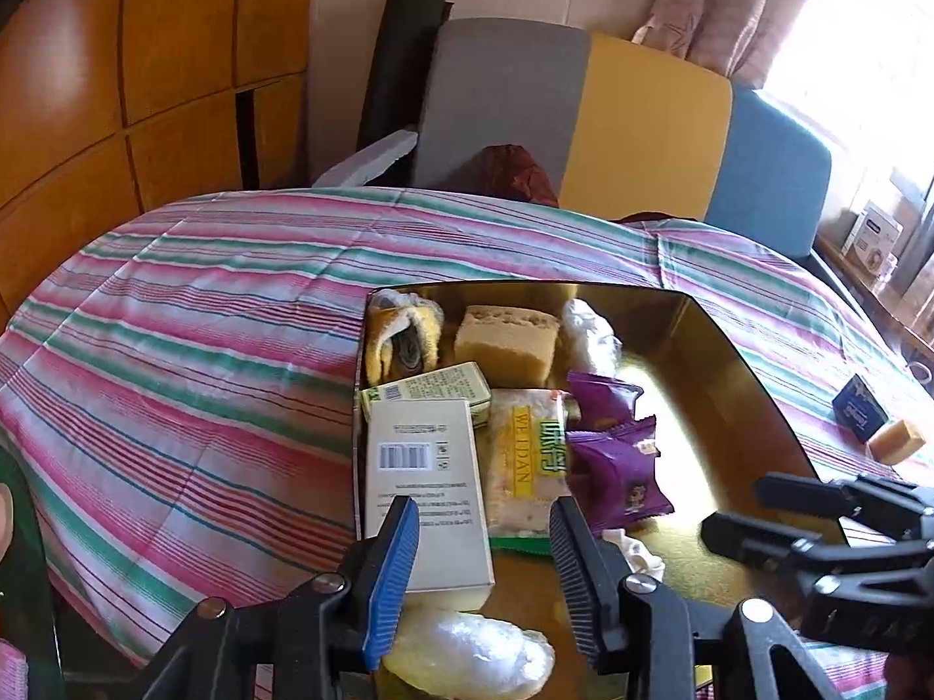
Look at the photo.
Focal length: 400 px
Is the gold tray located at (721,400) more or less of a hazard to an arm working on the right side of the view than to one on the left?
More

Which vertical edge of the frame is the closest one to the gold tray located at (721,400), left or right?
Right

